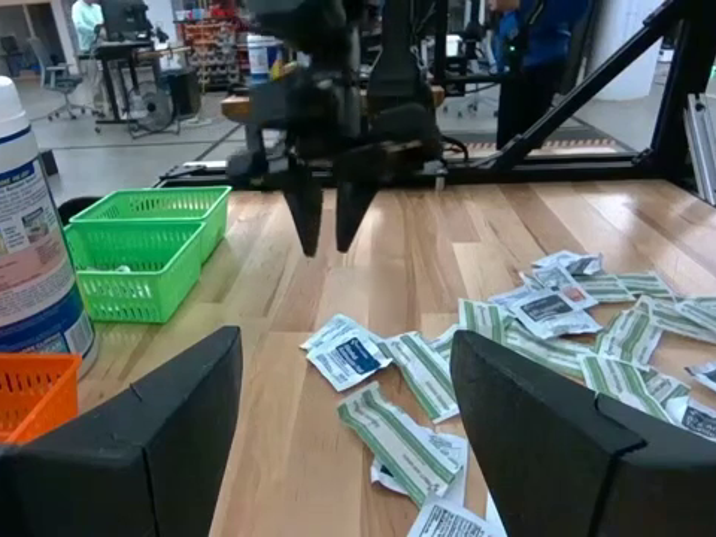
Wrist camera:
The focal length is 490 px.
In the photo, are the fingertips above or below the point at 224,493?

above

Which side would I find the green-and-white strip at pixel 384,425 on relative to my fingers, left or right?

right

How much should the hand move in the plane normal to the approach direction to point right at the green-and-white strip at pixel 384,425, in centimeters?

3 cm to the right; 14 cm down

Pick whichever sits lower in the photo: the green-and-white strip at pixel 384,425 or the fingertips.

the green-and-white strip at pixel 384,425

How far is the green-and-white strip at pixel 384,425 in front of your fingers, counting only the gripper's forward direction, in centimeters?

16 cm

